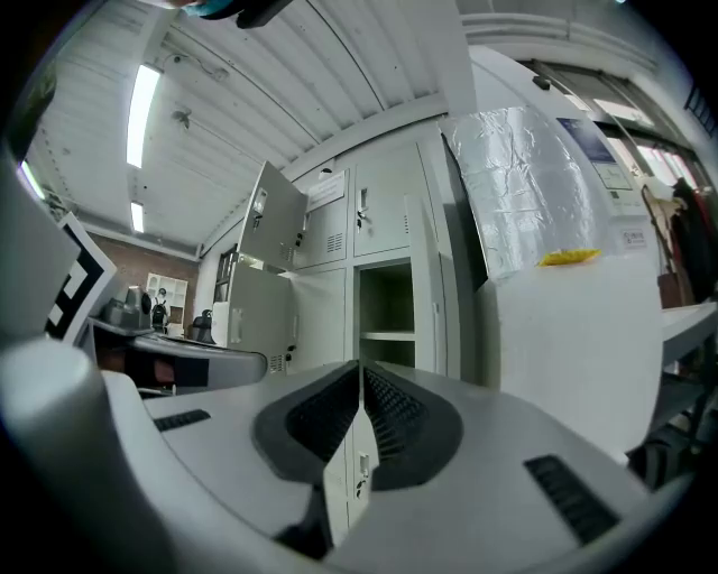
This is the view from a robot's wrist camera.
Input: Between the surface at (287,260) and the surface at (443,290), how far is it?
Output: 0.609 metres.
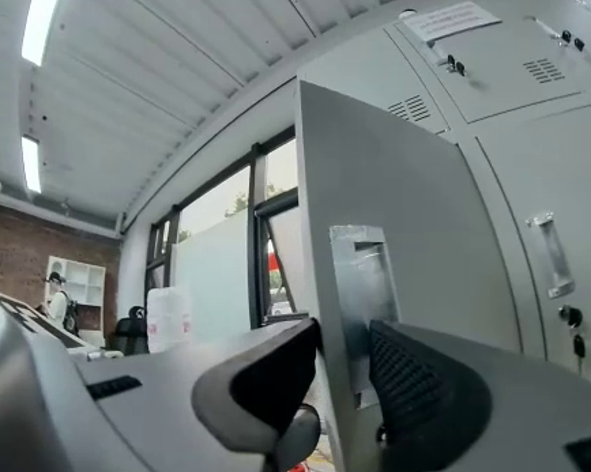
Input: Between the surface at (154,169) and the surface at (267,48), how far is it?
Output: 2.159 metres.
